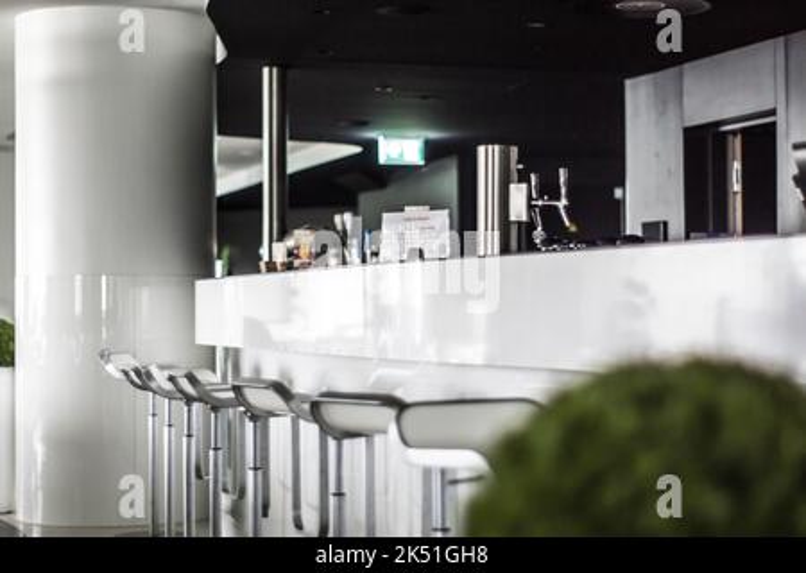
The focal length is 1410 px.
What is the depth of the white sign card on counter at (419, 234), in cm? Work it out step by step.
Opposite edges: (380, 234), (450, 234)
True size: about 26.6 cm
Apparent size = 450 - 380 = 70 px
Depth = focal length * true size / apparent size = 1410 * 26.6 / 70 = 535.8 cm
